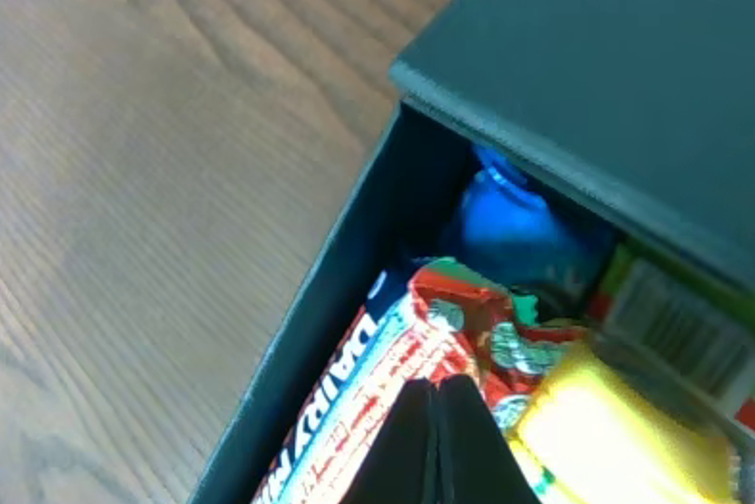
estimated width of the barcode near (x=667, y=320) ... 0.018m
the lid/the barcode near (x=667, y=320) closer to camera ... the lid
